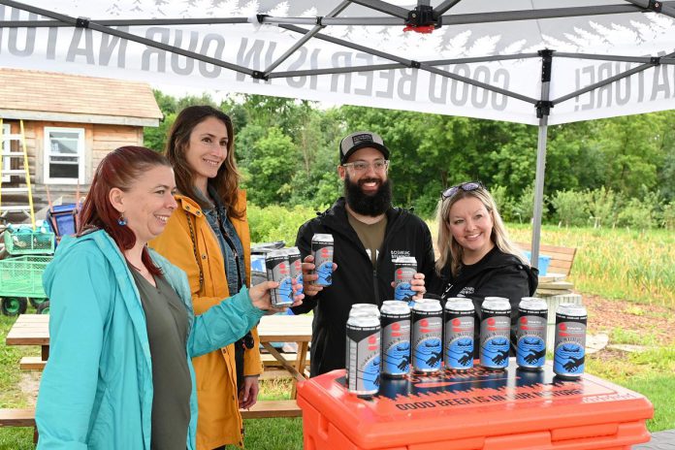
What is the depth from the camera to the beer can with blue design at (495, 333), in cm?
188.1
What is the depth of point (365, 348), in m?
1.651
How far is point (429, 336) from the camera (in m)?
1.812
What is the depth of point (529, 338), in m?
1.916
